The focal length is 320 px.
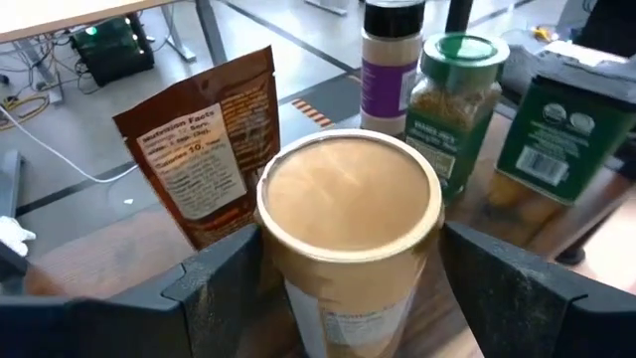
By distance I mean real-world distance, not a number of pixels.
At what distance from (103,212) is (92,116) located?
3.336 feet

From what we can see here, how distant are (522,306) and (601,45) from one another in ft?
7.975

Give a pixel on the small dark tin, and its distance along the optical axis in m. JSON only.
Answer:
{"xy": [566, 134], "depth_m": 0.207}

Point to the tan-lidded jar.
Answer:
(347,234)

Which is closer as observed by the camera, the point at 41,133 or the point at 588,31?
the point at 588,31

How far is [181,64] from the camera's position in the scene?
105.40 inches

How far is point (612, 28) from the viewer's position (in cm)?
171.7

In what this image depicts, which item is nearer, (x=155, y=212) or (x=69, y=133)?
(x=155, y=212)

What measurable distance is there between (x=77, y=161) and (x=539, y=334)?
2290mm

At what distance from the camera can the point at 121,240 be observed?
0.765 feet

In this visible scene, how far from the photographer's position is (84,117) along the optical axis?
2180mm

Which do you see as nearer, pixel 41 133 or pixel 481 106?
pixel 481 106

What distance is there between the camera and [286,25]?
10.207 feet

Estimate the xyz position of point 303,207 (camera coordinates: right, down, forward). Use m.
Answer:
(-0.005, 0.008, 0.104)

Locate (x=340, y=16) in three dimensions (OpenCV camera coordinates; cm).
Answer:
(20.3, -163.5, 317.4)

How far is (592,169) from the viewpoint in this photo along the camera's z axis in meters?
0.208

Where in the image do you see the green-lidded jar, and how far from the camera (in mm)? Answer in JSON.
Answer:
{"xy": [457, 104], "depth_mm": 186}

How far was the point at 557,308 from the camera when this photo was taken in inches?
2.32

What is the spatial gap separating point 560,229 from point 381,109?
154mm

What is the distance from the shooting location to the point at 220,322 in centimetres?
7.4

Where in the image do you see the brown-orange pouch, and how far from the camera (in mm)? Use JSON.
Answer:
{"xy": [208, 149], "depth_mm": 162}
